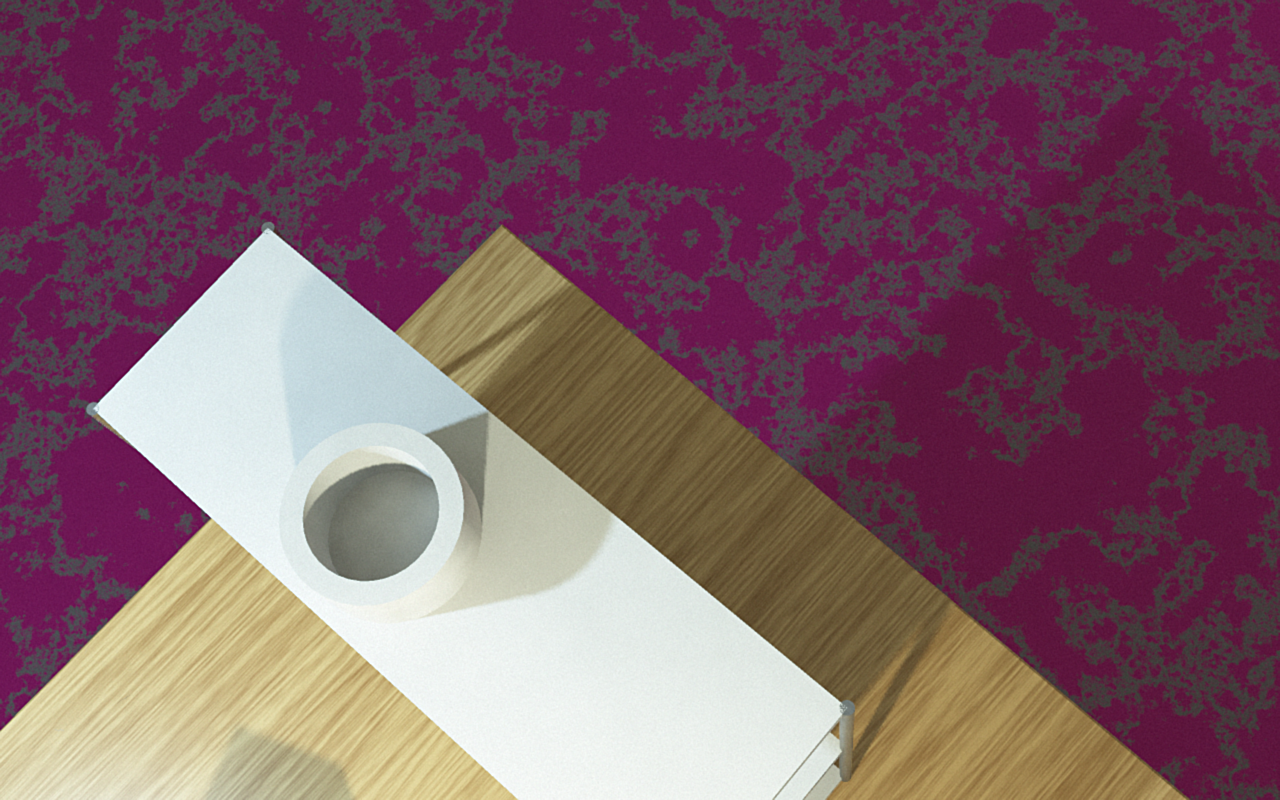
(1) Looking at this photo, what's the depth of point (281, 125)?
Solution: It's 8.2 feet away.
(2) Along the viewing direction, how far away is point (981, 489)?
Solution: I'd say 7.2 feet.
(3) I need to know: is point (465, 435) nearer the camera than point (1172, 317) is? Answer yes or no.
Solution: yes
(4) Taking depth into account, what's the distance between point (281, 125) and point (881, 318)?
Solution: Straight line: 3.1 feet.
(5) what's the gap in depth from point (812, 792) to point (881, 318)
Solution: By about 3.7 feet.
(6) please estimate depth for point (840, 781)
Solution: Somewhere near 3.9 feet.
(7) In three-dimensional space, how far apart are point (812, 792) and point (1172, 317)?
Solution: About 4.2 feet.
